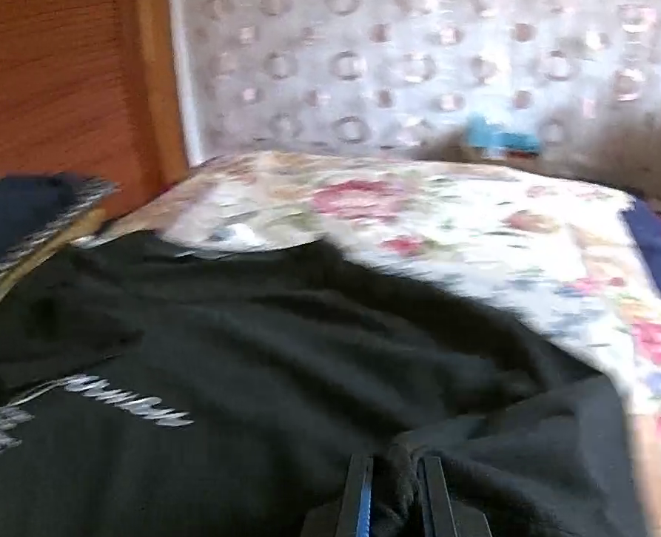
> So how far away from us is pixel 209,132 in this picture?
Roughly 7.5ft from the viewpoint.
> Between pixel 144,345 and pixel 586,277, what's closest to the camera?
pixel 144,345
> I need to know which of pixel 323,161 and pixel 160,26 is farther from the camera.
Pixel 160,26.
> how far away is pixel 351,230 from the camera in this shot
Somewhere near 3.2ft.
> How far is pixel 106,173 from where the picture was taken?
It's 4.0ft away.
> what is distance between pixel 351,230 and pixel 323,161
1.6ft
